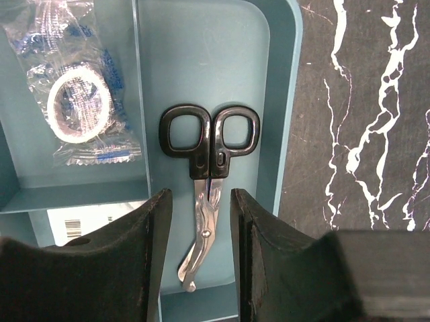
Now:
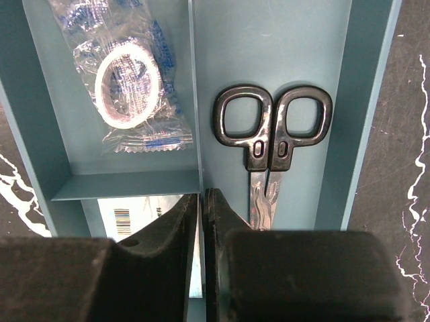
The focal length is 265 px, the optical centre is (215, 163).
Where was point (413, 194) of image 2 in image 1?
[329, 191]
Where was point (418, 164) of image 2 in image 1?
[331, 165]
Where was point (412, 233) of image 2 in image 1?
[332, 225]
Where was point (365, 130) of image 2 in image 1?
[285, 137]
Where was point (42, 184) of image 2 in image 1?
out of view
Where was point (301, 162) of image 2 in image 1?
[237, 166]
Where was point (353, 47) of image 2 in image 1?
[273, 70]
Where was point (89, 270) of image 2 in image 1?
on the gripper
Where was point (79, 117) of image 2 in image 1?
[26, 125]
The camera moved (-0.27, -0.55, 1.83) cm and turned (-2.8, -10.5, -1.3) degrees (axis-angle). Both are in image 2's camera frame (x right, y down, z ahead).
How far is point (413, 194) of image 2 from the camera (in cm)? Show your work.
Same point in image 1: (329, 191)
Lens distortion: small
Corrected for the turn = (329, 191) rotated by (2.8, 10.5, 1.3) degrees = (391, 184)
Parallax in x = 391 - 413 = -22 px
Pixels from centre = 391 - 215 = 176 px
Depth = (focal length × move right - pixels from centre × move ahead) / parallax = (265 × (-0.27) - 176 × 1.83) / (-22) = (-71.55 - 322.08) / (-22) = -393.63 / (-22) = 17.9 cm
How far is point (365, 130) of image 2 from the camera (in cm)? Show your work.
Same point in image 1: (285, 137)
Lens distortion: small
Corrected for the turn = (285, 137) rotated by (2.8, 10.5, 1.3) degrees = (342, 124)
Parallax in x = 342 - 365 = -23 px
Pixels from centre = 342 - 215 = 127 px
Depth = (focal length × move right - pixels from centre × move ahead) / parallax = (265 × (-0.27) - 127 × 1.83) / (-23) = (-71.55 - 232.41) / (-23) = -303.96 / (-23) = 13.2 cm
